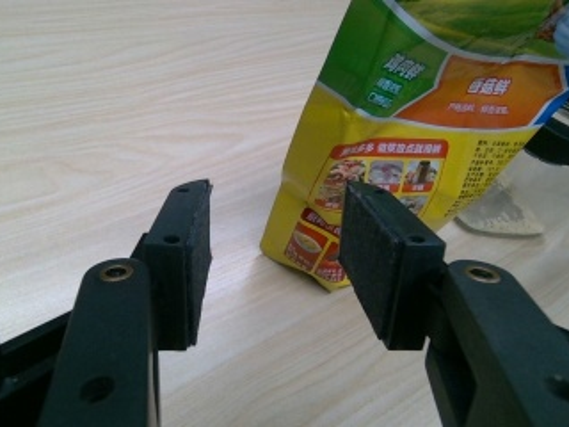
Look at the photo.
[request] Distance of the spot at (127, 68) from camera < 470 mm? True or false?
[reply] True
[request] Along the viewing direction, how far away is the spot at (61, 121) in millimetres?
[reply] 237 mm
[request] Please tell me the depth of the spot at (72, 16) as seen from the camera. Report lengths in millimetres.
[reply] 319 mm
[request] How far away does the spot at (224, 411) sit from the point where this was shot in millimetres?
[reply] 158 mm
